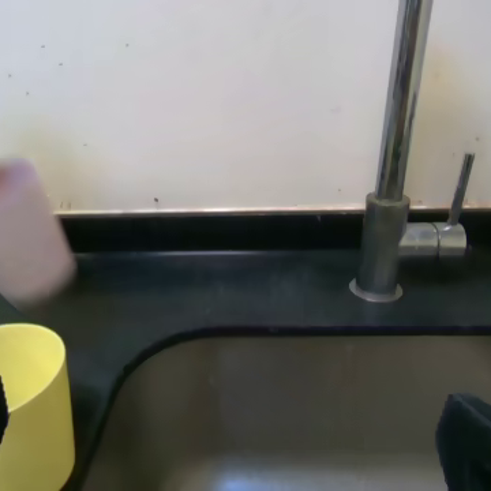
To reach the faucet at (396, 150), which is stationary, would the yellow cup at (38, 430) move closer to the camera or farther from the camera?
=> farther
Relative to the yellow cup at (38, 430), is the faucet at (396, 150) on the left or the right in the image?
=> right
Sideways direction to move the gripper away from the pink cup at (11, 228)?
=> right
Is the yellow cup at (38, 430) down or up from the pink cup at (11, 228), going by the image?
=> down
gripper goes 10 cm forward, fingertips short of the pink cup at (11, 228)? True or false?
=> true
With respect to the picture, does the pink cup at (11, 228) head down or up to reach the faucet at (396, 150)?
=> up
